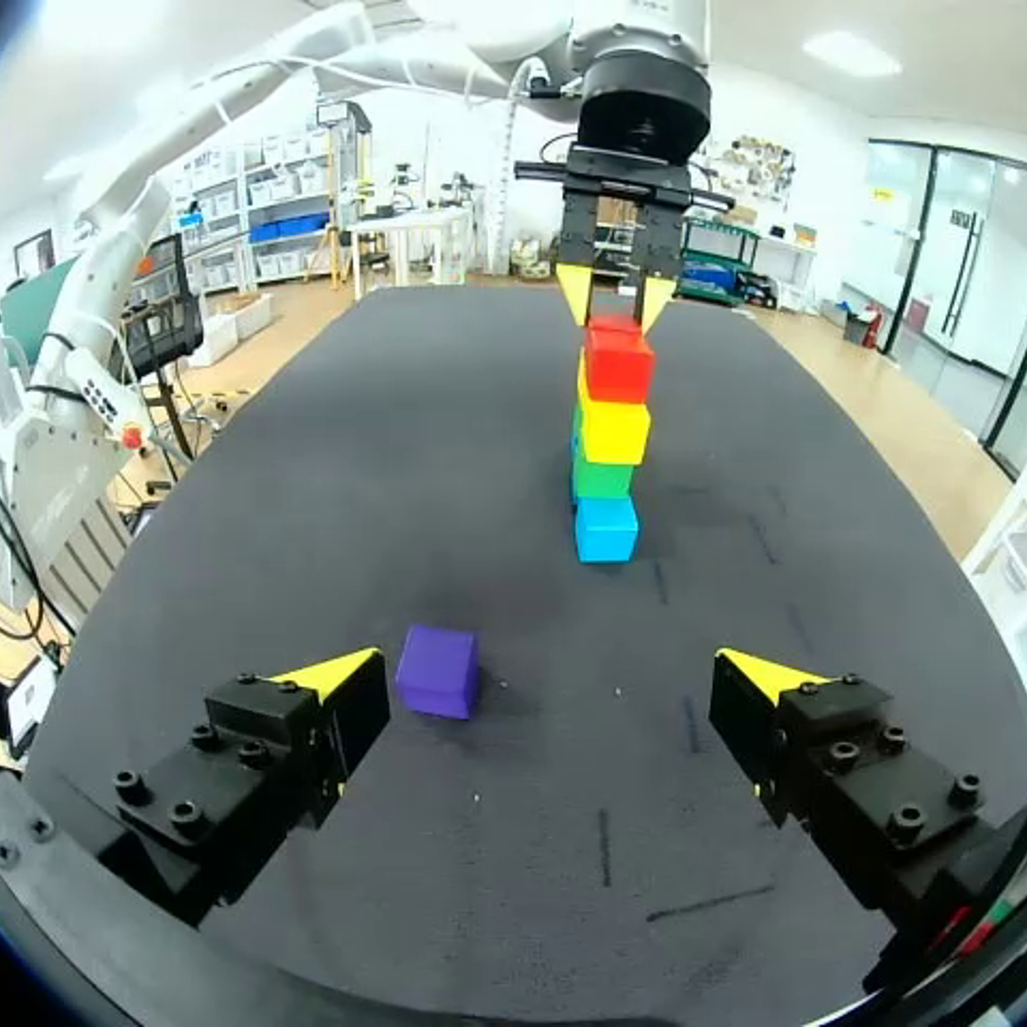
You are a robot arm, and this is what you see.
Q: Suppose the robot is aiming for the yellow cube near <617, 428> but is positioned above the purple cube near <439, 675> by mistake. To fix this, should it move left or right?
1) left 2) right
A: 2) right
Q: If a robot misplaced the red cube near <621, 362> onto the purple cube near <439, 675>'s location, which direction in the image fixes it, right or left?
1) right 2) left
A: 1) right
